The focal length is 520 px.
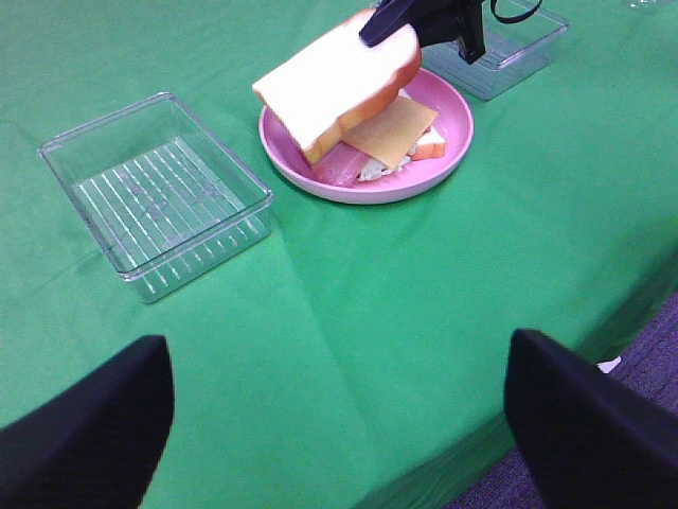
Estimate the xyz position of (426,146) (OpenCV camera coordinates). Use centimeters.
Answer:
(8.6, -8.2, 50.5)

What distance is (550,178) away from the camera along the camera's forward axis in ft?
1.654

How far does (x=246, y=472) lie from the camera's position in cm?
33.8

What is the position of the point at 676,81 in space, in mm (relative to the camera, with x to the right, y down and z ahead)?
(387, -171, 601)

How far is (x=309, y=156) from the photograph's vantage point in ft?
1.410

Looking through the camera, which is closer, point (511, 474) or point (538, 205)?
point (538, 205)

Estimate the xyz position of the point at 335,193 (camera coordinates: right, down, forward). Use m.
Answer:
(-0.002, -0.034, 0.467)

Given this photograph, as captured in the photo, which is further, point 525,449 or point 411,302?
point 411,302

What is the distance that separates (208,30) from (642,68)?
0.539 m

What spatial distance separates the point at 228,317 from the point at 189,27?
1.513 ft

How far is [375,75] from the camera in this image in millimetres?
420

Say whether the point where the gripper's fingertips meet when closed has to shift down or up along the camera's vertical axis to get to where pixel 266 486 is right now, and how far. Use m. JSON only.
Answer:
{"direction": "down", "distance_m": 0.129}

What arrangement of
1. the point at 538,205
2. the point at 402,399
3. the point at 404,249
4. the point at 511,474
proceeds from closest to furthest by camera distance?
the point at 402,399
the point at 404,249
the point at 538,205
the point at 511,474

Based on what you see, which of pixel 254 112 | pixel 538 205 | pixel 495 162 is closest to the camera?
pixel 538 205

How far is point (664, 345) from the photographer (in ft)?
3.707

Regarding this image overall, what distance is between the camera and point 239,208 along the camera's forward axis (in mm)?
484

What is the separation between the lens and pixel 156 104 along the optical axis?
1.707ft

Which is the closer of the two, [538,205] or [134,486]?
[134,486]

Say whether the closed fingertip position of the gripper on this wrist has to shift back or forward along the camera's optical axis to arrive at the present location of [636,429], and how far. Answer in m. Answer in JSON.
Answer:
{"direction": "back", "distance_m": 0.044}

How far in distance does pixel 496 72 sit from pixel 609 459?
0.531 meters

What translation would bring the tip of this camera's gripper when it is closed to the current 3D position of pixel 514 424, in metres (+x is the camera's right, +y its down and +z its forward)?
(0.039, 0.011, -0.005)

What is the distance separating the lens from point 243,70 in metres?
0.633

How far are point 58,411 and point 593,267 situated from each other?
43.7 centimetres

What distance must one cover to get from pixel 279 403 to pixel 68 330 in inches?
6.97

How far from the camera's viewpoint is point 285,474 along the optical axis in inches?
13.25

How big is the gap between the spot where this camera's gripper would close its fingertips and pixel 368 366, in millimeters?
272

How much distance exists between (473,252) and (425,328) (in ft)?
0.286
